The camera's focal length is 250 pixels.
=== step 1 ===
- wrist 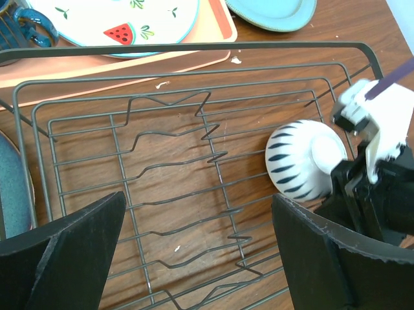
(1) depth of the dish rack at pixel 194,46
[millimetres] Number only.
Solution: 232
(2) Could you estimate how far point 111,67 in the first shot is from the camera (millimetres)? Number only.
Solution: 273
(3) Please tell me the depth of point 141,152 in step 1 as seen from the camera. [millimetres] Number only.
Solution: 301
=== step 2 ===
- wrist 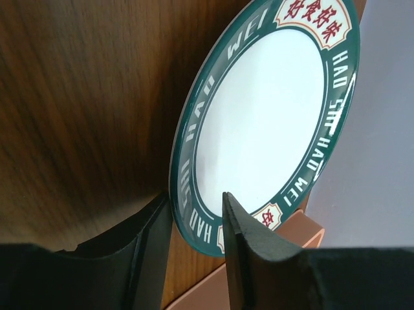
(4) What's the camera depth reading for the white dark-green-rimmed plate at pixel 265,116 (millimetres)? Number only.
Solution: 182
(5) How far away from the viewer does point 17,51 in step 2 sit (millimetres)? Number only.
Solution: 84
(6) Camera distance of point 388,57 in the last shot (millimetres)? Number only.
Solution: 229
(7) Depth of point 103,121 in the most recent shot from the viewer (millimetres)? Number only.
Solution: 112
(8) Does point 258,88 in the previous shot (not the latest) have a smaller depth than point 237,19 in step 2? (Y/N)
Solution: N
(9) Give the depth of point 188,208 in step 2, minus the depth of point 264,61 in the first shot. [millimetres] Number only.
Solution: -252
